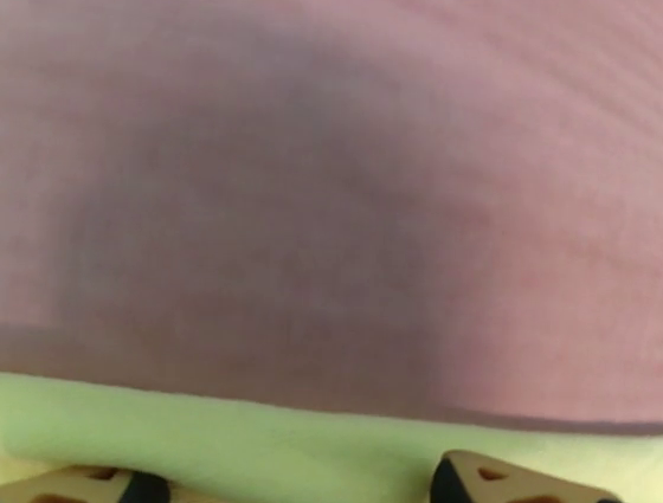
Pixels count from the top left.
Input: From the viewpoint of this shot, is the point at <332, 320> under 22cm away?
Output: yep
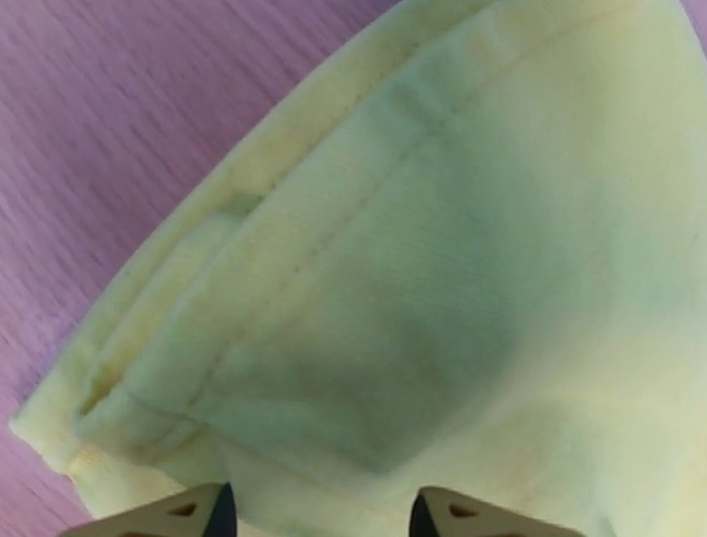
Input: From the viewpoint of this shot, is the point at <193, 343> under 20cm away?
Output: yep
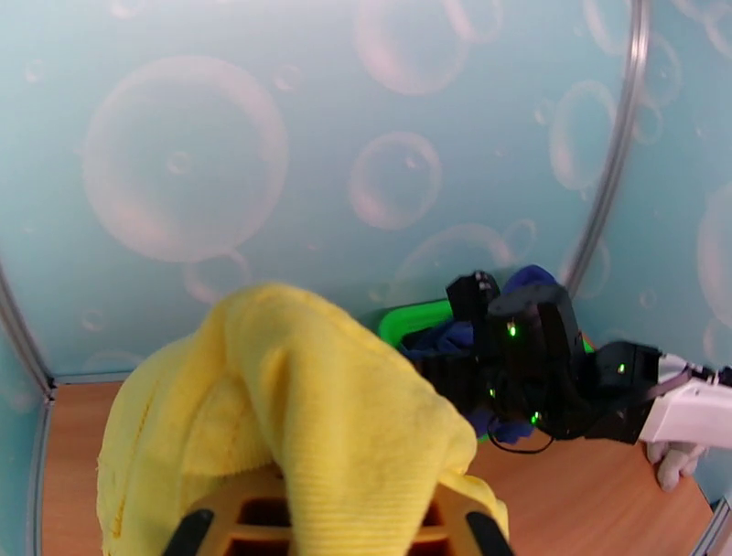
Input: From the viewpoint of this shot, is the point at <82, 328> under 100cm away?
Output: yep
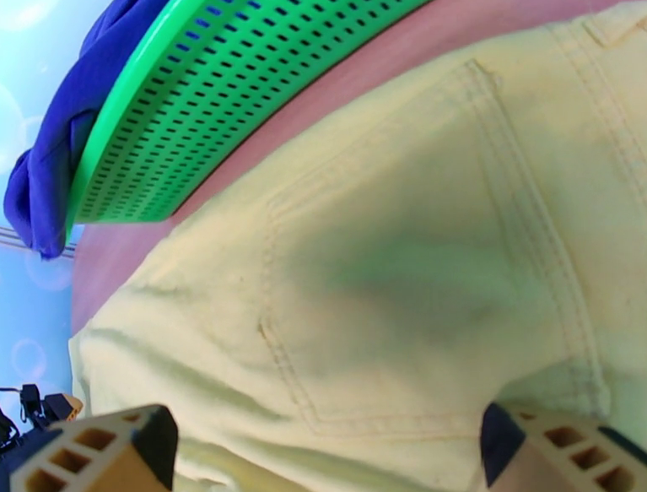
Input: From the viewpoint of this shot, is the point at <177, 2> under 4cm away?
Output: nope
